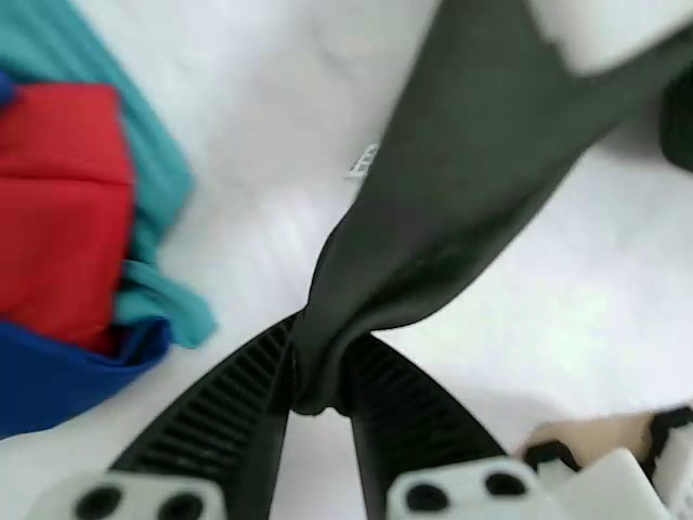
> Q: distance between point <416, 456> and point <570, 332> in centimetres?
14
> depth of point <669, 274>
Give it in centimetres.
19
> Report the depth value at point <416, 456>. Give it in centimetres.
8
